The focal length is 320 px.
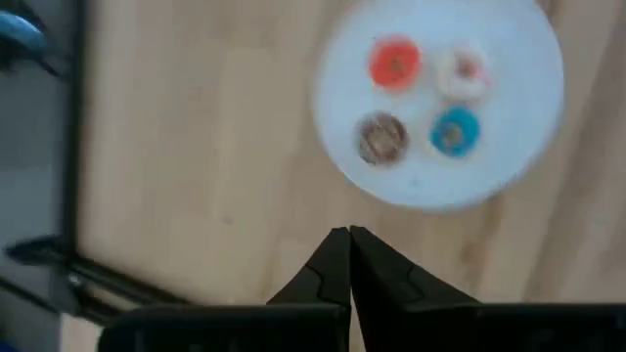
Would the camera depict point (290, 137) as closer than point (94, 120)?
Yes

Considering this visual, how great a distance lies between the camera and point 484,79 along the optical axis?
0.844 ft

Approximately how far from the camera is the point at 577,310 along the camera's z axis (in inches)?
1.38

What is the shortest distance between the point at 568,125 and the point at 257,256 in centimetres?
31.6

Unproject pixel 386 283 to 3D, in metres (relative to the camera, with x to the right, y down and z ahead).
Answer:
(0.015, 0.022, 0.067)

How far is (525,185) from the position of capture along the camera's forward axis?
0.269 metres

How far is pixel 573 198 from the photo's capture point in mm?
261

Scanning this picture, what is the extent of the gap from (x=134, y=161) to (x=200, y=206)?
10.5cm

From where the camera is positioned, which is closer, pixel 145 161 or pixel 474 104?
pixel 474 104

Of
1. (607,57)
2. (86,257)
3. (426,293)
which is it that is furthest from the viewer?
(86,257)

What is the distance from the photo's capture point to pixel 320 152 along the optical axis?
31.6 centimetres

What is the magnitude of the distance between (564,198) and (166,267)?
1.396ft

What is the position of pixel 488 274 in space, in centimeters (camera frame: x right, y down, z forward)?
(15.8, 8.7, 28.8)

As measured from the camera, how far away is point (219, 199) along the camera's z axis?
35.7cm

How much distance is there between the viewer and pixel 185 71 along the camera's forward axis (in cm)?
34.8

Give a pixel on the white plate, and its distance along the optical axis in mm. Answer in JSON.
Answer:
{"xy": [499, 147], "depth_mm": 256}

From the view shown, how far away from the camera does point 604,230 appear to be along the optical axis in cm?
25.7

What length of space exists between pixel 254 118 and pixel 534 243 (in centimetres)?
28.8
